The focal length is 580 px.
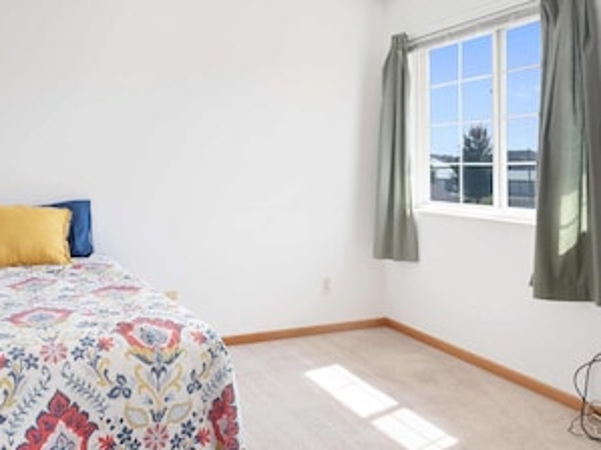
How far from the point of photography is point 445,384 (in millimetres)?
3312

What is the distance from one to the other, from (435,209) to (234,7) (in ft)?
6.18

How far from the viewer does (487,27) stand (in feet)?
11.1

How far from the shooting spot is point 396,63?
397cm

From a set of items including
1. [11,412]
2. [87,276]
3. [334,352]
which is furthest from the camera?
[334,352]

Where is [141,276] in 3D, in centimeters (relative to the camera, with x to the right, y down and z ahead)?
(-99, 30, 360)

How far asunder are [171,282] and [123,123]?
1.04 metres

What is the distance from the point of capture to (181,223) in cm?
370

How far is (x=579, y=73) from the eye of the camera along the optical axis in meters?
2.77

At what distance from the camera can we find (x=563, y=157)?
2840 millimetres

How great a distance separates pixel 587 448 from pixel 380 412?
33.7 inches

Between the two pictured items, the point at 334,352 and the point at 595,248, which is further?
the point at 334,352

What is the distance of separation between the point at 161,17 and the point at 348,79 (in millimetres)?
1401

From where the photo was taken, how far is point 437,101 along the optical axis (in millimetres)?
3991

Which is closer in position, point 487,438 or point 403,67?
point 487,438

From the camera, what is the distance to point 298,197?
13.4 ft

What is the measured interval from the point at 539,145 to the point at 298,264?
178cm

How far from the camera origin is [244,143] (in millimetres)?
3852

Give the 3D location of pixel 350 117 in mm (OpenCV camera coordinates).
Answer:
(349, -789, 4184)

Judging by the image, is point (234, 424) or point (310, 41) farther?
point (310, 41)

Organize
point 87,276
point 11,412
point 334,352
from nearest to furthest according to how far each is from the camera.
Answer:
point 11,412, point 87,276, point 334,352

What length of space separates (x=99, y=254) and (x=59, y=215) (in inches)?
17.8

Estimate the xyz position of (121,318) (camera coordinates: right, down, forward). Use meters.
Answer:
(-0.60, 0.30, 1.96)
